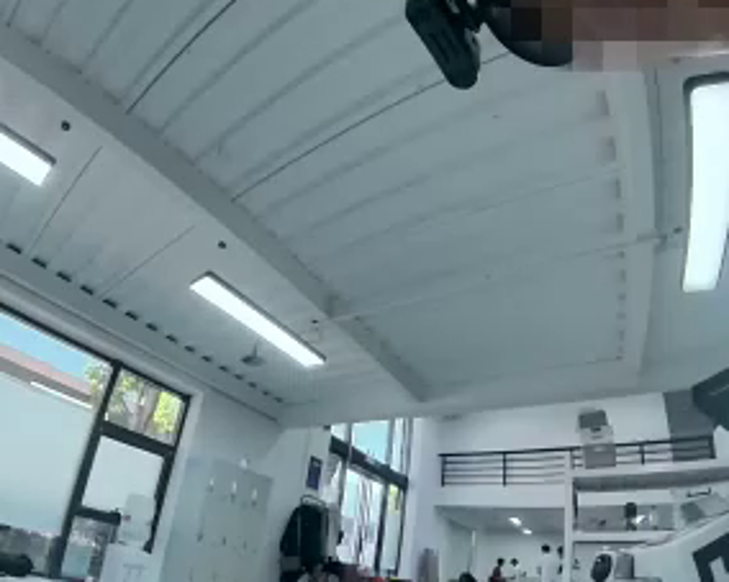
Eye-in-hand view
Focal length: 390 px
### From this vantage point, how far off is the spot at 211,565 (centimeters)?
It's 267.4 centimeters away.

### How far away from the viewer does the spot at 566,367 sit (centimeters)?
I'd estimate 326.6 centimeters.

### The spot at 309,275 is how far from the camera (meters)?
It's 2.613 meters away.

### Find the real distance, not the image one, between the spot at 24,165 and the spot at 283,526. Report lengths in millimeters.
My estimate is 4478 millimeters.

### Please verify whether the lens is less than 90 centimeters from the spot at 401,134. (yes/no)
No

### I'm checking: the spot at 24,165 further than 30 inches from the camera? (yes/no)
Yes

